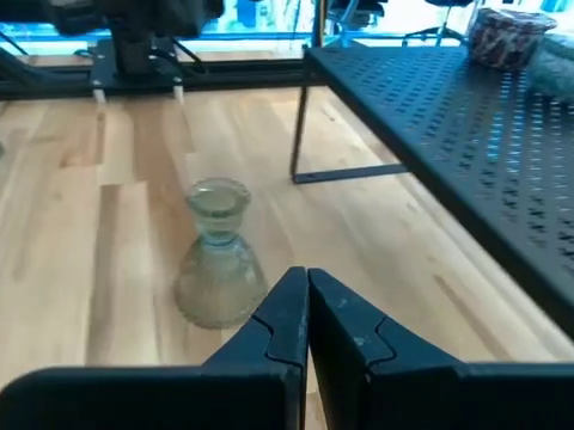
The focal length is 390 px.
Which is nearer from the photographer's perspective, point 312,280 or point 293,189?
point 312,280

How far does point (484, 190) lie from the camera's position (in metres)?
0.18

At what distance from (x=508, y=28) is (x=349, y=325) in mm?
332

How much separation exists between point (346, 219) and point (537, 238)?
0.22 meters

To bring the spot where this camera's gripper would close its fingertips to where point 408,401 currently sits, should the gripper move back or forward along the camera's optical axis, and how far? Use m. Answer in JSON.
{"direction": "back", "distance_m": 0.063}

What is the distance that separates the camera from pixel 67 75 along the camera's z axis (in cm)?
53.0

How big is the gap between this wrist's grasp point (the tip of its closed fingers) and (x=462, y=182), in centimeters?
11.5

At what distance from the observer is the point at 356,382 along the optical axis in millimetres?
64

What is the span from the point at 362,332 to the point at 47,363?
0.814 ft

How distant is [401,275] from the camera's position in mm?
326

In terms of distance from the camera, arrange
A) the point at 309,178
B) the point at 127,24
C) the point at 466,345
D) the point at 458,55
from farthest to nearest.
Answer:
the point at 127,24
the point at 309,178
the point at 458,55
the point at 466,345

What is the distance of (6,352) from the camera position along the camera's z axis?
0.24 meters

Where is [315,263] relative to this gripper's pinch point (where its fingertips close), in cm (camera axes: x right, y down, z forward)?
(1.6, 2.2, 21.8)

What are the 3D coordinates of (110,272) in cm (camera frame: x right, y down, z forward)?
(-13.8, 4.5, 29.9)

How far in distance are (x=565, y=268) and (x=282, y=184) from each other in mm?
290

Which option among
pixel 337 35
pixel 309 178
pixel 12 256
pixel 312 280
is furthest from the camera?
pixel 337 35

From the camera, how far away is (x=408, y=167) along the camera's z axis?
8.39 inches

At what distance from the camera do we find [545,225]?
6.58 inches

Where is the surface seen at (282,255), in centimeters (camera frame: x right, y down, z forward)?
(-0.4, 3.4, 33.2)

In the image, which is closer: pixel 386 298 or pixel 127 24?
pixel 386 298

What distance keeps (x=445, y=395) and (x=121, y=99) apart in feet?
1.92

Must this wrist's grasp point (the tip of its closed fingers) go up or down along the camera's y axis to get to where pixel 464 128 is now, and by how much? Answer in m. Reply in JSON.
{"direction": "up", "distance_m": 0.071}

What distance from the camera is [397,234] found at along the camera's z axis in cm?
36.5

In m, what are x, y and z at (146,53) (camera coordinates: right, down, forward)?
(-0.197, -0.226, 0.536)

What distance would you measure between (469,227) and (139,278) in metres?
0.23

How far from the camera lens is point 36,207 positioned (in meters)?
0.35

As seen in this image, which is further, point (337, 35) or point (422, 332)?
point (337, 35)
